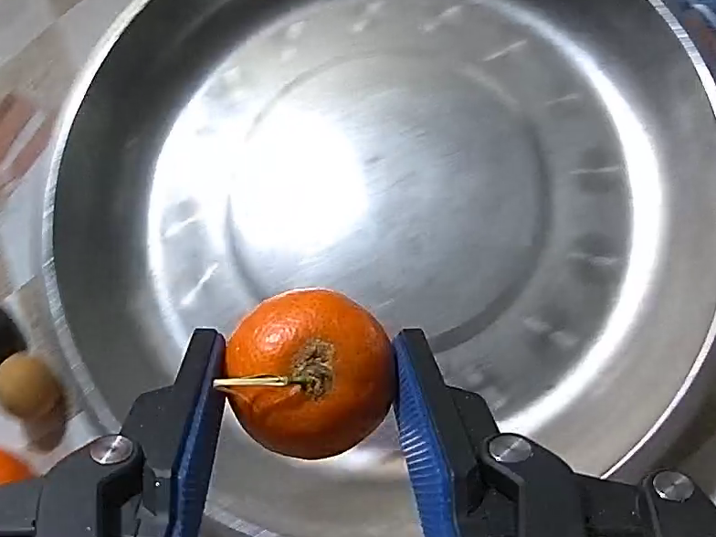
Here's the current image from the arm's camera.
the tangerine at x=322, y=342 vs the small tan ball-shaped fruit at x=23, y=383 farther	the small tan ball-shaped fruit
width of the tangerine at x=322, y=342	33 millimetres
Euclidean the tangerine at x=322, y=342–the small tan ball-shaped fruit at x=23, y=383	133 millimetres
